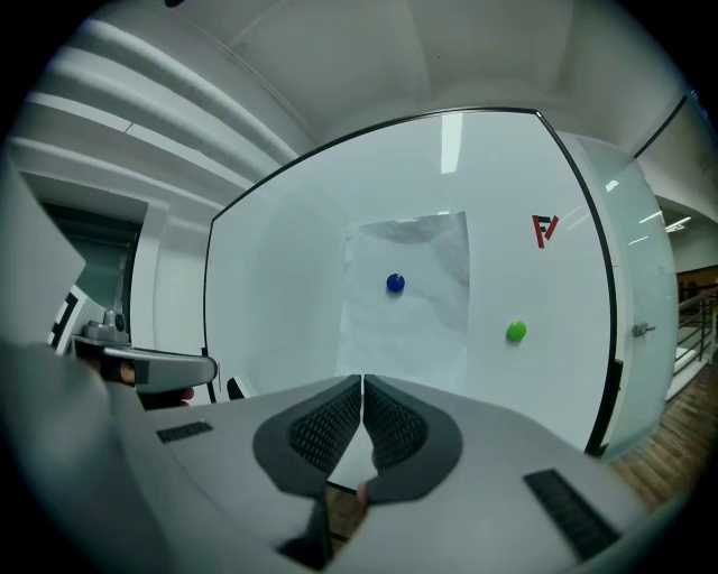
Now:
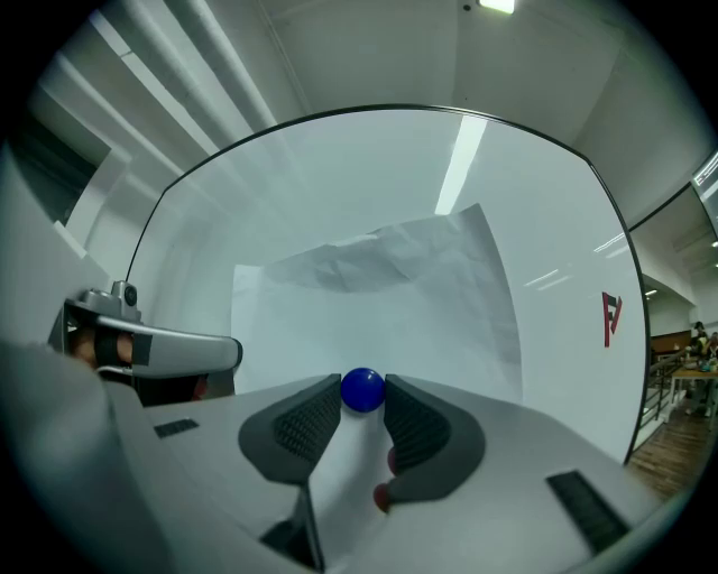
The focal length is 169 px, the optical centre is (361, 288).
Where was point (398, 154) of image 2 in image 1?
[390, 168]
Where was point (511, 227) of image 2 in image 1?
[455, 196]
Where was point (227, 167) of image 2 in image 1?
[278, 194]
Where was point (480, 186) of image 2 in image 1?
[437, 177]
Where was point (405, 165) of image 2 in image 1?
[395, 175]
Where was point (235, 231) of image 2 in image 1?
[313, 232]
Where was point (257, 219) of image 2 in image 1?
[325, 223]
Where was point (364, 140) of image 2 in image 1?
[368, 162]
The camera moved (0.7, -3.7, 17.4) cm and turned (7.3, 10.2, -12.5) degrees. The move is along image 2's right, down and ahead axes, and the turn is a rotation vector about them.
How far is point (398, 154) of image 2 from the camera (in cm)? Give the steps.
Same point in image 1: (390, 168)
Lens distortion: too large to triangulate
Depth ≈ 16.0 cm
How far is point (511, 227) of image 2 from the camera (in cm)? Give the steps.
Same point in image 1: (455, 196)
Lens distortion: too large to triangulate
Depth ≈ 11.6 cm
